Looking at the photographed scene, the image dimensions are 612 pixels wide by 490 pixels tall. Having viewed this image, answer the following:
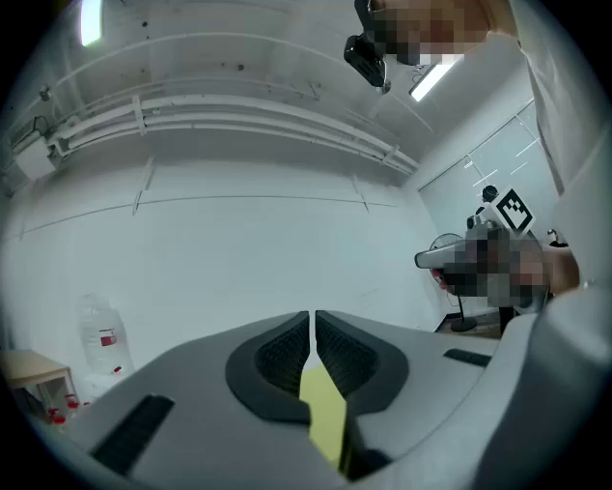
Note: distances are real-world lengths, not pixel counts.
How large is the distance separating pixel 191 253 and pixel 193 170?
0.820 metres

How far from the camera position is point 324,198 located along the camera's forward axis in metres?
1.539

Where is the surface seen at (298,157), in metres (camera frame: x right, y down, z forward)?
(-0.093, -1.101, 1.653)

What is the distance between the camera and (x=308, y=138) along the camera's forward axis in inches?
51.53

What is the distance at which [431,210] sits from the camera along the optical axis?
1.979 meters

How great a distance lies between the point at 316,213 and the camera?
1.417 metres

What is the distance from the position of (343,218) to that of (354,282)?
679 mm

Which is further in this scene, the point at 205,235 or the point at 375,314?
the point at 375,314

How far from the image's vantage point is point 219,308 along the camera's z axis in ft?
2.766

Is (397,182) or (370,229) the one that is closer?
(370,229)

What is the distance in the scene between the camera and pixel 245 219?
112.6 centimetres

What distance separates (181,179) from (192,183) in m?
0.125

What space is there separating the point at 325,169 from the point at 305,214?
2.712ft

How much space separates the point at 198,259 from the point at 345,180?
6.095ft

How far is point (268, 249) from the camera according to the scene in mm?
1113

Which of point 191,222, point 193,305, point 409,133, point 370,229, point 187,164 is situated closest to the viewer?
point 193,305

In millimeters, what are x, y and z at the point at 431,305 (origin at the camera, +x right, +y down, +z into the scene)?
(1845, 912, 1666)

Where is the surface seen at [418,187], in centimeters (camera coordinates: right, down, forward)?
(201.2, -103.6, 211.0)

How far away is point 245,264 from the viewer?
1.012 meters

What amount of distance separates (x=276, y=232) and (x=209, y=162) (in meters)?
0.996

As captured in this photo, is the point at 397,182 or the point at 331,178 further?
the point at 397,182

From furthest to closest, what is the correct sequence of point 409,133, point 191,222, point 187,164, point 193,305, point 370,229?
point 409,133 → point 370,229 → point 187,164 → point 191,222 → point 193,305

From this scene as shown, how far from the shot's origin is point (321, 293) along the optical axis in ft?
3.767
